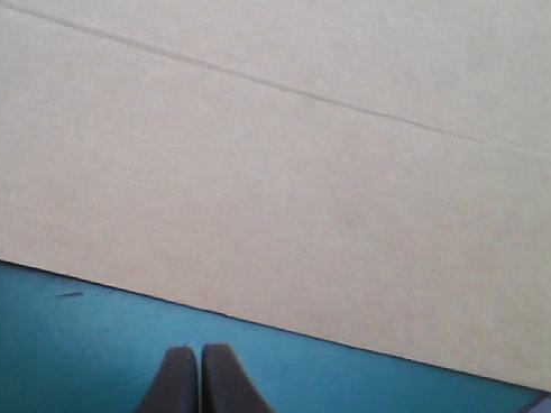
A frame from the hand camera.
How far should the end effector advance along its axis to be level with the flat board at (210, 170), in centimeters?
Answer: Around 11.8 cm forward.
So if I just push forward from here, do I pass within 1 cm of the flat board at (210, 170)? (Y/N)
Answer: N
